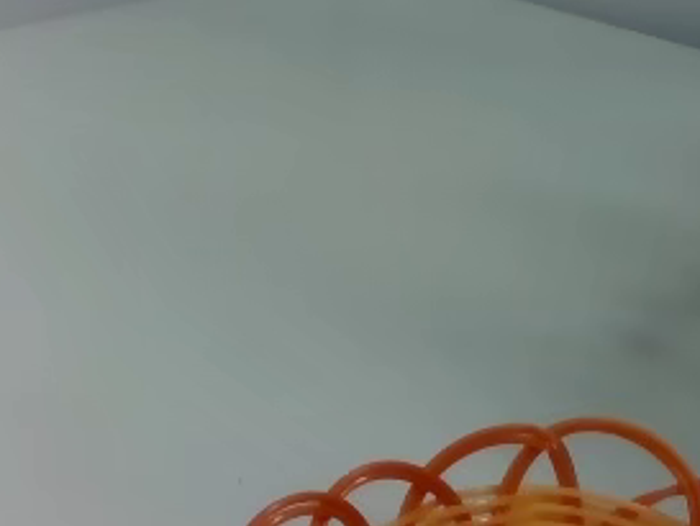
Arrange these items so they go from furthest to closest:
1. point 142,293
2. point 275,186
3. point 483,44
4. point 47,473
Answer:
point 483,44 > point 275,186 > point 142,293 > point 47,473

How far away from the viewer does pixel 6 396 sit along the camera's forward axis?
39.5 centimetres

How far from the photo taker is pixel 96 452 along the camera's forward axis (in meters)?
0.377

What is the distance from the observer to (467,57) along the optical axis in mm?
773

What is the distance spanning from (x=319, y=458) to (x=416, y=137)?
0.272m

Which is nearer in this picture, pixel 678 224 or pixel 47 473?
pixel 47 473

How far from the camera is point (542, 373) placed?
0.460m

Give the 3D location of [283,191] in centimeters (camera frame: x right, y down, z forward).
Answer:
(-2.4, -2.6, 56.1)

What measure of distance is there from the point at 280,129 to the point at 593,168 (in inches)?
5.11

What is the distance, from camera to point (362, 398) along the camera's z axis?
425 mm

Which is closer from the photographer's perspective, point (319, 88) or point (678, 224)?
point (678, 224)

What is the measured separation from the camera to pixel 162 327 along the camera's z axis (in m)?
0.446

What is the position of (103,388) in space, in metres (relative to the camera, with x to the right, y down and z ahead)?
(-0.064, 0.033, 0.407)

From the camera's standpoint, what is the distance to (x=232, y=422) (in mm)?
402

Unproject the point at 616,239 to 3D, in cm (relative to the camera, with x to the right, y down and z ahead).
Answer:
(9.7, -0.8, 57.2)

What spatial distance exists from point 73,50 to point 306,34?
13.5 centimetres

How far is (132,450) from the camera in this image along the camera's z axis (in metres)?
0.381

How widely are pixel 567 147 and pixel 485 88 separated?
0.075 meters

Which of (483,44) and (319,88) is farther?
(483,44)

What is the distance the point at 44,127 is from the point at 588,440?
0.836 feet

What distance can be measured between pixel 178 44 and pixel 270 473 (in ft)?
1.189

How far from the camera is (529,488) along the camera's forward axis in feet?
1.047

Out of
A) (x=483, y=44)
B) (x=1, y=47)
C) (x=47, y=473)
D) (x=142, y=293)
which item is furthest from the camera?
(x=483, y=44)
